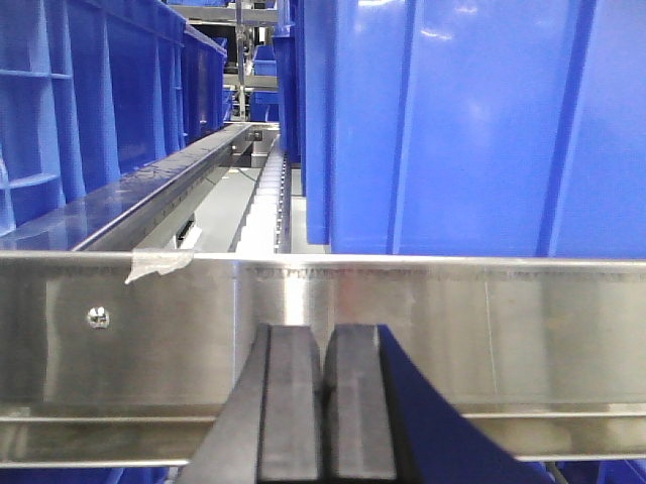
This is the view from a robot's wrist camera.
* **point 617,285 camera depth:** 8.7 in.
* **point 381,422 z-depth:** 3.2 in.
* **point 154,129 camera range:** 19.2 in.
